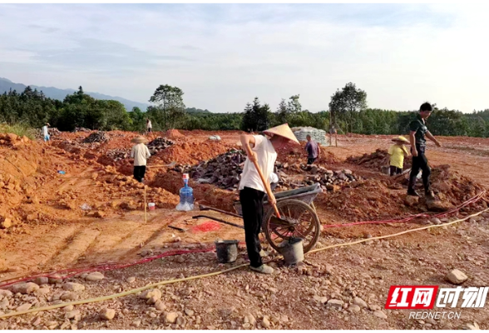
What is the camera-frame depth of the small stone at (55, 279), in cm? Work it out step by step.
Edge pixels: (48, 278), (63, 278)
Real size across the view ≈ 15.8 cm
Size in the image = 63 - 48 = 15 px
Focal length ≈ 340 px
Distance = focal length · real size / size in the image = 340 · 15.8 / 15 = 358.1 cm
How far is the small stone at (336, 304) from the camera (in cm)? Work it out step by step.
Edge pixels: (326, 302), (344, 304)
Real size across the view ≈ 16.7 cm
Size in the image = √((344 - 326)² + (304 - 302)²) = 18 px
Distance = focal length · real size / size in the image = 340 · 16.7 / 18 = 315.4 cm
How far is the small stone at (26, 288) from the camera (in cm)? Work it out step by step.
Edge pixels: (10, 289), (39, 287)
Real size across the view ≈ 28.3 cm
Size in the image = √((39 - 10)² + (289 - 287)²) = 29 px
Distance = focal length · real size / size in the image = 340 · 28.3 / 29 = 331.8 cm
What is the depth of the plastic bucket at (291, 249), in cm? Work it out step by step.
Edge pixels: (292, 237), (292, 265)
Real size across the view ≈ 31.9 cm
Size in the image = 265 - 237 = 28 px
Distance = focal length · real size / size in the image = 340 · 31.9 / 28 = 387.4 cm
